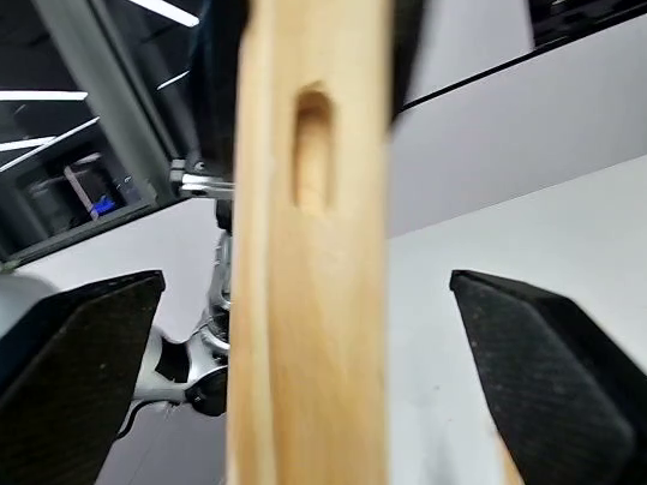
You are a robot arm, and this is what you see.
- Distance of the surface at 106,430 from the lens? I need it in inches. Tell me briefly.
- It's about 2.9 in away.
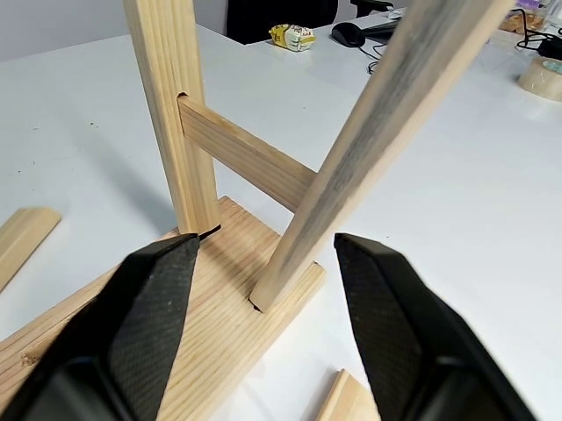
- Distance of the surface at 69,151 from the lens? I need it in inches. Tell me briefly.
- It's about 14.1 in away.
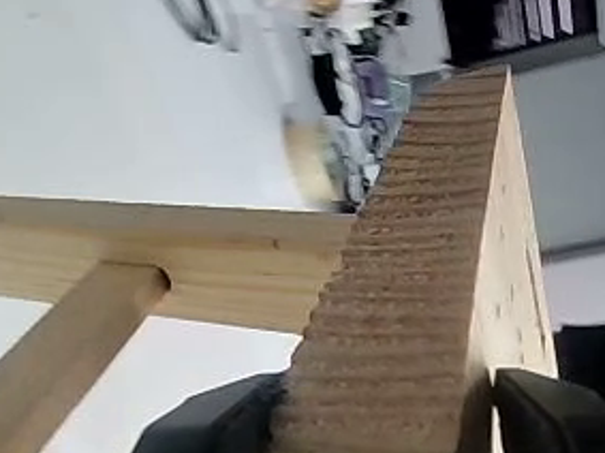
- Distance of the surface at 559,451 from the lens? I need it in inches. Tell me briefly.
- It's about 2.6 in away.
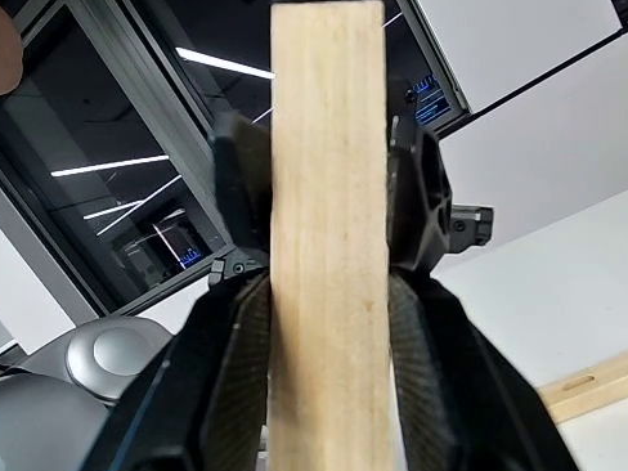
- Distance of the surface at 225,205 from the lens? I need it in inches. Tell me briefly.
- It's about 3.7 in away.
